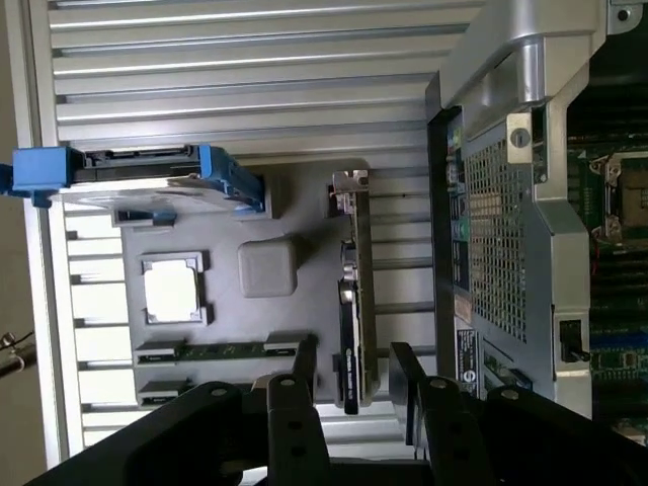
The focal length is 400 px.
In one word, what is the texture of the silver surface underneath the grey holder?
ridged

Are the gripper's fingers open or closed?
open, with a gap between them

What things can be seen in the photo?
There is a blue-ended drive caddy, a square silver chip, a rounded grey block, a green memory stick, an upright card, a metal computer case and a black gripper.

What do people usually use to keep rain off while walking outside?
an umbrella or raincoat

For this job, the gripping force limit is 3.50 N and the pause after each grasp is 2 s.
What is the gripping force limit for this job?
The gripping force limit is 3.50 N.

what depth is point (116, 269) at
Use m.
0.355 metres

